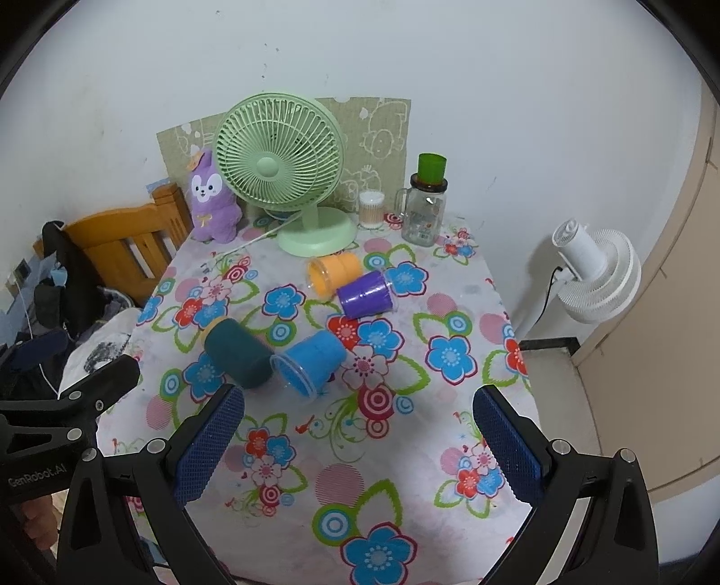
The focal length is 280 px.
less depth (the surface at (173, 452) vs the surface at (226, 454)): the surface at (173, 452)
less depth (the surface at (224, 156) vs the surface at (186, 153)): the surface at (224, 156)
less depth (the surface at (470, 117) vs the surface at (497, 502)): the surface at (497, 502)
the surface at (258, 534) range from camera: 0.23 meters
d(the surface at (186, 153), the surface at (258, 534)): 0.76 meters
